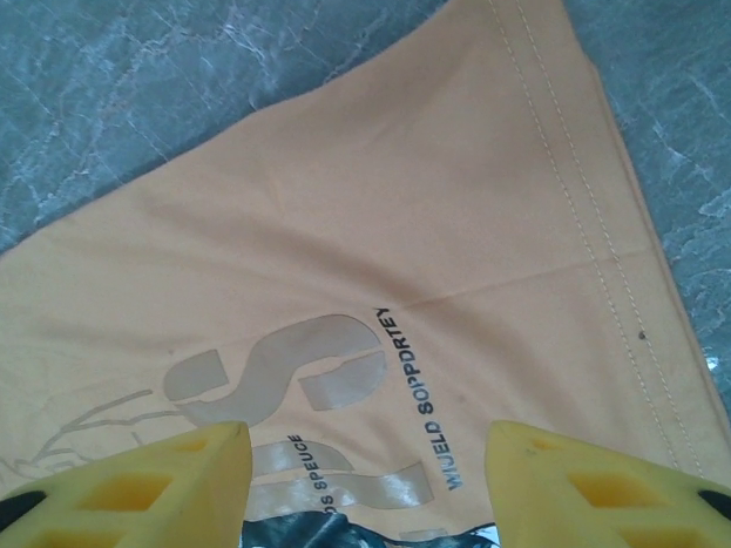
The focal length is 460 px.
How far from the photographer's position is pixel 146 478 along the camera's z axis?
0.071 meters

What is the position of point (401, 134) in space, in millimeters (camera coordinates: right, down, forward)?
(12, -47, 153)

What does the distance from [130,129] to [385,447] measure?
6.36 inches

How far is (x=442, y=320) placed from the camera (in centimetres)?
16.8

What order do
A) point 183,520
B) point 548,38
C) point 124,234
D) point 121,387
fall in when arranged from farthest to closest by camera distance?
point 121,387 → point 124,234 → point 548,38 → point 183,520

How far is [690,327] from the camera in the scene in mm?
149

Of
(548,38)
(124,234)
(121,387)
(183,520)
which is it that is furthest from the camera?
(121,387)

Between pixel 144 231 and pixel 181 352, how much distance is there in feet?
0.177

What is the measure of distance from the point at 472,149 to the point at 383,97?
0.112 feet

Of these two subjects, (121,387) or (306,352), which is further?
(121,387)

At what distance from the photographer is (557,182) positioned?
0.480 feet

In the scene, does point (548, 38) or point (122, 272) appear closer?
point (548, 38)

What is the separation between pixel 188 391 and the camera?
204 mm

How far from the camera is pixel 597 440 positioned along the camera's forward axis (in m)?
0.166

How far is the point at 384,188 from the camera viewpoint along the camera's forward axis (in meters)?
0.160

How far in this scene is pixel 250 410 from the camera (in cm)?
19.9

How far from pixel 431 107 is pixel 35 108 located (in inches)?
6.28

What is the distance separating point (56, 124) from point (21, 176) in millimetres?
31

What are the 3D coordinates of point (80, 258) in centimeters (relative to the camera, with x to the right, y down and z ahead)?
(-12.4, -0.7, 19.9)

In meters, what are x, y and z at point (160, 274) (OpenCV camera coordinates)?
(-0.086, 0.000, 0.191)

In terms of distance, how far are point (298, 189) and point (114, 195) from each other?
0.081 metres

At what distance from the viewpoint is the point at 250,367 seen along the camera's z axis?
19.3cm

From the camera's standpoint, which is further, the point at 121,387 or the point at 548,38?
the point at 121,387
